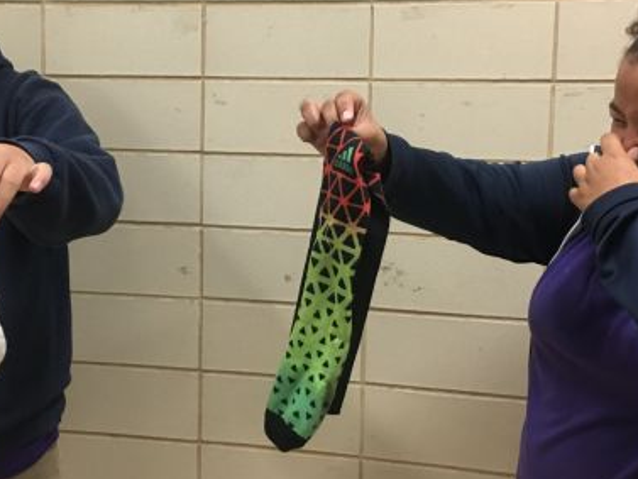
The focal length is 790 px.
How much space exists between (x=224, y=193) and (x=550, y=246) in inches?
26.6

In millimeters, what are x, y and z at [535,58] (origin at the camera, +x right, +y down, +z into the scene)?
(395, -330, 1458)

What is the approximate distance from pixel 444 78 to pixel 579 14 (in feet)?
0.86

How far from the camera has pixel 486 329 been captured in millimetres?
1538

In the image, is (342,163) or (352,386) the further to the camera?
(352,386)

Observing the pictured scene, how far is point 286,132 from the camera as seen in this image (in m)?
1.56

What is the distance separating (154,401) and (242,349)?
232 millimetres

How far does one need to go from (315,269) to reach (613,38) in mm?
718

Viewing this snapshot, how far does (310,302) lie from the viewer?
118 centimetres

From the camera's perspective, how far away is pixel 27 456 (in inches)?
47.8

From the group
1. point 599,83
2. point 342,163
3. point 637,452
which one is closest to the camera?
point 637,452

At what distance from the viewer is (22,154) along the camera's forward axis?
97cm

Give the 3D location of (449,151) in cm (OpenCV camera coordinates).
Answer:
(24, -17, 150)

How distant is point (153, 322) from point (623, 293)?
1.07 metres

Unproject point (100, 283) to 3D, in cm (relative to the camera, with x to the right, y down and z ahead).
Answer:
(-46, 9, 166)

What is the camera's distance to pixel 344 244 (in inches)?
44.8

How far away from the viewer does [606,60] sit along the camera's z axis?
56.7 inches

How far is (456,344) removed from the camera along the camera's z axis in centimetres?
155

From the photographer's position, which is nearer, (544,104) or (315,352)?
(315,352)

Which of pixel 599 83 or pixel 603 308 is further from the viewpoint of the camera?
pixel 599 83

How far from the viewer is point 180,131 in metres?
1.59

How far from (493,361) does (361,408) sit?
278 millimetres

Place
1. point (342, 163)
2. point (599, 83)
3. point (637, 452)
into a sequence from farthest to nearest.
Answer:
1. point (599, 83)
2. point (342, 163)
3. point (637, 452)
